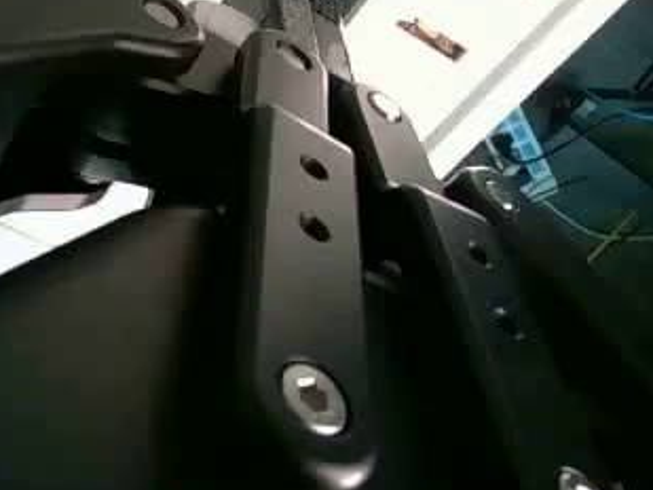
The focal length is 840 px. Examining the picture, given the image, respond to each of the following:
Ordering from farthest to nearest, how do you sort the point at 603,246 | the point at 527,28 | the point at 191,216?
the point at 603,246
the point at 527,28
the point at 191,216

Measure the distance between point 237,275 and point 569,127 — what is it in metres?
1.471

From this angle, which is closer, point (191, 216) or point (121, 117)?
point (191, 216)

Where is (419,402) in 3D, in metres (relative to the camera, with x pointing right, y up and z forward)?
(0.010, -0.017, 0.093)

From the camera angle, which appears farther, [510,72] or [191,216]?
[510,72]

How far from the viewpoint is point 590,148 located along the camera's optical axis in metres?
1.520

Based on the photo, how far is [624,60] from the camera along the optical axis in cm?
142.0

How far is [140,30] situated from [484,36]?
0.277 meters

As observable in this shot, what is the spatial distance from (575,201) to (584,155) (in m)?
0.113

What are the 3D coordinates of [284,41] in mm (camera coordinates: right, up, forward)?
(-7, 32, 129)

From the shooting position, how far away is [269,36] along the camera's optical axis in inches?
4.98

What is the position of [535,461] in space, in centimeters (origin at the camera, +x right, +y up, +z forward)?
(1.9, -2.0, 8.2)

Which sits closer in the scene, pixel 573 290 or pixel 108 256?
pixel 108 256

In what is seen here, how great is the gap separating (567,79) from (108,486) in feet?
4.799

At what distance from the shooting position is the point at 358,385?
78 millimetres

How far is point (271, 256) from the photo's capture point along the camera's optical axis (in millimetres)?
84

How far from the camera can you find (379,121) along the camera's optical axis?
130mm

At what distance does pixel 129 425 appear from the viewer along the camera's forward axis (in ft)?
0.225

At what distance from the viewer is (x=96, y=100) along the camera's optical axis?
0.111m

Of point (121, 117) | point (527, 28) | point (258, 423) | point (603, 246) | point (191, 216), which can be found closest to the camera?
point (258, 423)

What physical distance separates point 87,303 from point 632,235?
5.596ft

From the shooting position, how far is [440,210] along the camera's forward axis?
110 millimetres
